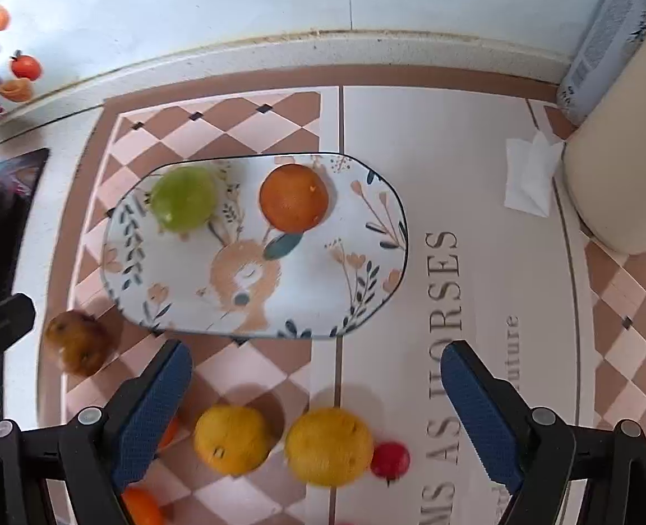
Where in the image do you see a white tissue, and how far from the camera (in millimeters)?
[530,176], 279 millimeters

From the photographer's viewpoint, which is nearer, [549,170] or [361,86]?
[549,170]

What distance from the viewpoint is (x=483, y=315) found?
0.268 m

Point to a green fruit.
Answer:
(183, 198)

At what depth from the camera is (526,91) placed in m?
0.330

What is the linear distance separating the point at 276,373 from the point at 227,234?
0.127 m

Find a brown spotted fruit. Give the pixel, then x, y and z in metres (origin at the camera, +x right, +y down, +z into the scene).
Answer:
(79, 342), at (-0.205, 0.070, 0.237)

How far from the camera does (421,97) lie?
33.3cm

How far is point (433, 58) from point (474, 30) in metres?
0.062

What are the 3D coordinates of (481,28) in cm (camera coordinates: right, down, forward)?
(17.7, -25.4, 29.0)

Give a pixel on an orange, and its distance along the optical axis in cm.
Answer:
[293,196], 24.9 cm

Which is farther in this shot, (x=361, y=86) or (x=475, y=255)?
(x=361, y=86)

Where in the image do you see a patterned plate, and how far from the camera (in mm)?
(183, 283), 288 mm

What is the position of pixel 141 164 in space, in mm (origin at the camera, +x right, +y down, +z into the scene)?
(-203, -109, 340)

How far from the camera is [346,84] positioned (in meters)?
0.345

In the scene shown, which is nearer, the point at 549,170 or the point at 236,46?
the point at 549,170

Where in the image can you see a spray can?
[615, 37]

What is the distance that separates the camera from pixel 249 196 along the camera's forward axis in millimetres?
305

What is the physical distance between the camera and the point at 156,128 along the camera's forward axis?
0.353 m

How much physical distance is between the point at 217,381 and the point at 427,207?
0.773 ft

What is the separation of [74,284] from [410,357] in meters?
0.345

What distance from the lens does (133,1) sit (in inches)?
9.74

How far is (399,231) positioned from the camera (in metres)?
0.266
